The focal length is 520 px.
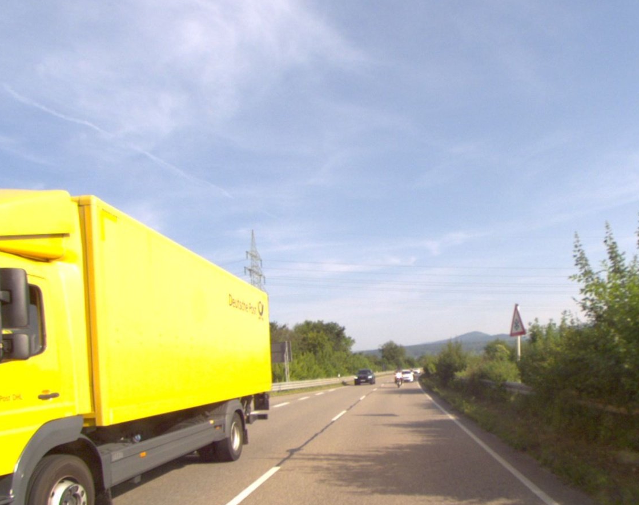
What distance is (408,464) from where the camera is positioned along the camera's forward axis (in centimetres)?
825

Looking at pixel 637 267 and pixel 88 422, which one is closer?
pixel 88 422

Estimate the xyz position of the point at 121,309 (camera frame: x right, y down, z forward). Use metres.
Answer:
(-2.04, 0.65, 5.84)

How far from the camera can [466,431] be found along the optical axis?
40.0 feet

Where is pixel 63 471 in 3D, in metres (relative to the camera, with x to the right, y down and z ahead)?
(-2.53, 2.19, 5.23)

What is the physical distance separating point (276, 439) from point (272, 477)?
190 inches

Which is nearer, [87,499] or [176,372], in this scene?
[87,499]

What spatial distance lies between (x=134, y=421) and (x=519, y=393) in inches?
433

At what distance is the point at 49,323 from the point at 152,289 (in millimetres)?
1757

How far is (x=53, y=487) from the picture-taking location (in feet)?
15.1

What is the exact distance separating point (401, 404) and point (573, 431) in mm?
15323

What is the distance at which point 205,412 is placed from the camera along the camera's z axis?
306 inches

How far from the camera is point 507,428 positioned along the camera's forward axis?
10844 millimetres

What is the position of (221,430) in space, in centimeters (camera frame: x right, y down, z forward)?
(-159, 293, 847)

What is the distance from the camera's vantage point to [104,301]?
18.3 feet

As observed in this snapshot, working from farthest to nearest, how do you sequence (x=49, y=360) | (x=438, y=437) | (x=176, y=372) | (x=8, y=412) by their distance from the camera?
(x=438, y=437), (x=176, y=372), (x=49, y=360), (x=8, y=412)

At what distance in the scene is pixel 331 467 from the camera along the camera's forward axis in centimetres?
849

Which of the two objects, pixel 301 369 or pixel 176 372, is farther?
pixel 301 369

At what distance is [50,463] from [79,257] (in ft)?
6.42

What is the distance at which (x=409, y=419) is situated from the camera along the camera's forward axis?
51.2ft

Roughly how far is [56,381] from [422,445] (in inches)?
298

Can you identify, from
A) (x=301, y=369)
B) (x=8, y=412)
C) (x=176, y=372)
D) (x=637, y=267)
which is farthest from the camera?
(x=301, y=369)

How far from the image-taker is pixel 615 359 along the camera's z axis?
6.00 meters
